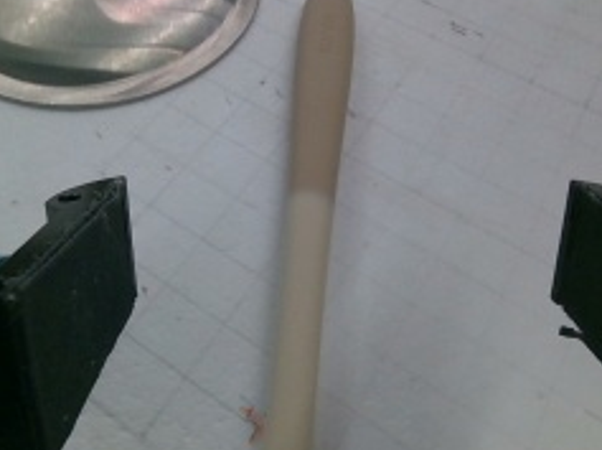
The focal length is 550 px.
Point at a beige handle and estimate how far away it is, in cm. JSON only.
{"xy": [323, 36], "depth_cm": 23.0}
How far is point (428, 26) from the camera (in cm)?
25.2
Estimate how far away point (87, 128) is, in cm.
21.2
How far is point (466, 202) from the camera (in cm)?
20.1
